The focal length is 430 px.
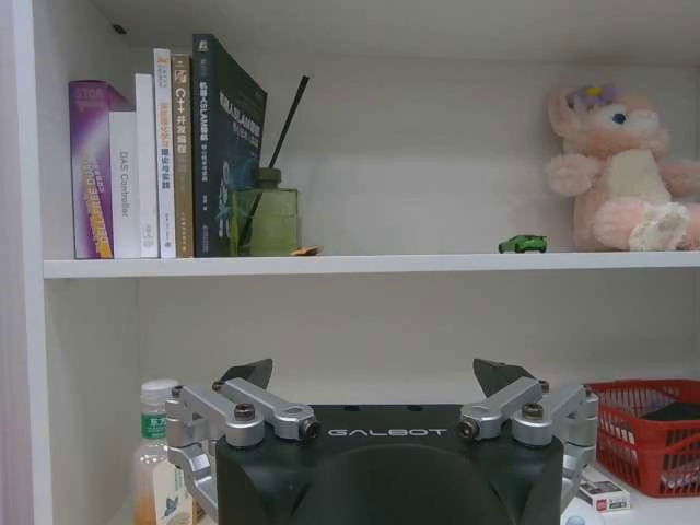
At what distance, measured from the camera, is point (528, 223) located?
2.406ft

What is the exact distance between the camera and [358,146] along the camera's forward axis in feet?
2.291

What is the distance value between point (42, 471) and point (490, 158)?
0.735 metres

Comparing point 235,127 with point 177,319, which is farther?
point 177,319

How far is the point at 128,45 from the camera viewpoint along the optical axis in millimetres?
642

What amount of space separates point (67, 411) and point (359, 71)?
2.028 feet

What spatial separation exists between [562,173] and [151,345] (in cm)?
67.9

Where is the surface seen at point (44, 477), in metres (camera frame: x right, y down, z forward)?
(-0.314, 0.214, 0.437)

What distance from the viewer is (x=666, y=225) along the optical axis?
1.728ft

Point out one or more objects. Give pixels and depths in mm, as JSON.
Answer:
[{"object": "tiny green toy car", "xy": [524, 244], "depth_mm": 556}, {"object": "green-capped bottle", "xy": [159, 461], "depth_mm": 464}]

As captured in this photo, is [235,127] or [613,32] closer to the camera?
[235,127]

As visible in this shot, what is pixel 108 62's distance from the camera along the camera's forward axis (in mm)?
585

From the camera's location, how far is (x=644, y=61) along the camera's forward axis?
0.724m

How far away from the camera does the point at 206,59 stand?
0.490m

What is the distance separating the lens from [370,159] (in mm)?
701

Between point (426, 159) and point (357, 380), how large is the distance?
1.257 feet

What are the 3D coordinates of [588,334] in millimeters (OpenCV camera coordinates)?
(418, 116, 751)
